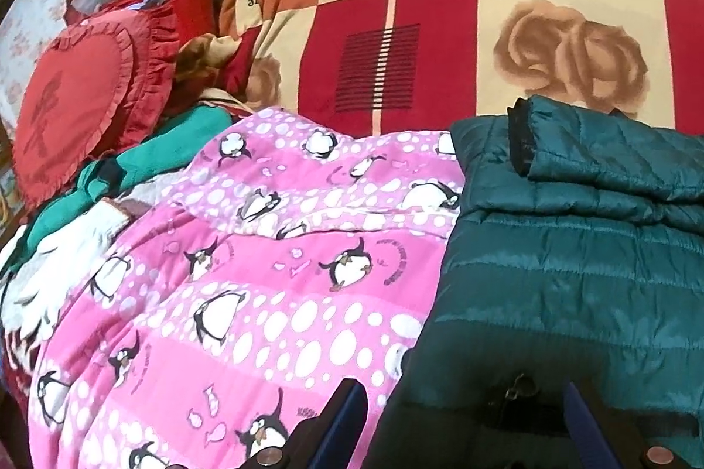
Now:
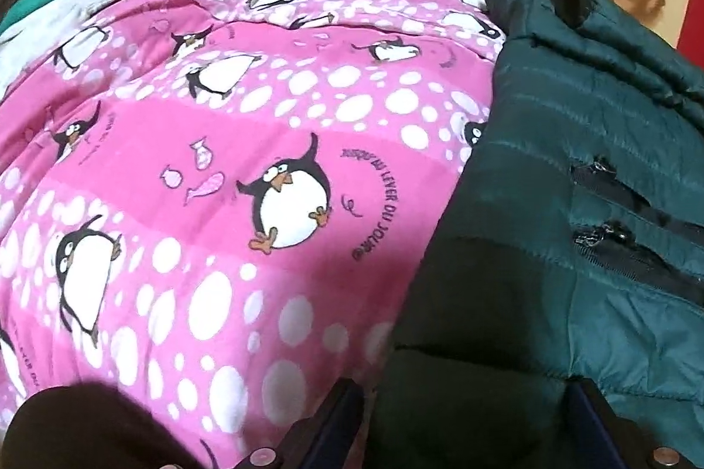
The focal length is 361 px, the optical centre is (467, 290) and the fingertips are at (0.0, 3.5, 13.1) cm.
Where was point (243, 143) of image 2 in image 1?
[236, 395]
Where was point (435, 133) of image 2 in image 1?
[368, 380]
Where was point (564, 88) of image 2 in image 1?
[501, 279]
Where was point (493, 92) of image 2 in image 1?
[434, 302]
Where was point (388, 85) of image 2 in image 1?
[334, 326]
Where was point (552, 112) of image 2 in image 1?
[480, 326]
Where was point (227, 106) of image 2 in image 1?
[224, 354]
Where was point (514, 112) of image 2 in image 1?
[439, 344]
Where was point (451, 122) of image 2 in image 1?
[386, 360]
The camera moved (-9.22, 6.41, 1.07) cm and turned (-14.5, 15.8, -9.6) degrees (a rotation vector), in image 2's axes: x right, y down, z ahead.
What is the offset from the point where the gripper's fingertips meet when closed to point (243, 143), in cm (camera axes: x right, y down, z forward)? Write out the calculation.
Match in image 1: (236, 395)
Lens distortion: too large to triangulate
Estimated depth ~ 13.6 cm
Right of the camera ~ -10.5 cm
Down from the camera ~ -6.9 cm
Offset = (right, down, depth) - fingertips = (-10.5, -6.9, 13.6) - (0.0, 3.5, 13.1) = (-10.5, -10.4, 0.5) cm
Between the fingers? no
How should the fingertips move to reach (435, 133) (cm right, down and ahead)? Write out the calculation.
Match in image 1: (368, 380)
Lens distortion: small
With the camera's turn undone = (368, 380) rotated by (14.5, -15.8, 9.6) degrees = (246, 264)
Shift in x = 246 - 435 = -189 px
Pixels from centre = 246 - 467 = -221 px
Depth = (focal length * move right - pixels from centre * move ahead) / shift = (361 * (-9.22) - (-221) * 1.07) / (-189) = (-3328.42 - (-236.47)) / (-189) = -3091.95 / (-189) = 16.4 cm
Right of the camera ~ -1.5 cm
Down from the camera ~ -7.6 cm
Offset = (right, down, depth) - fingertips = (-1.5, -7.6, 16.4) - (0.0, 3.5, 13.1) = (-1.5, -11.1, 3.3) cm
Between the fingers? no
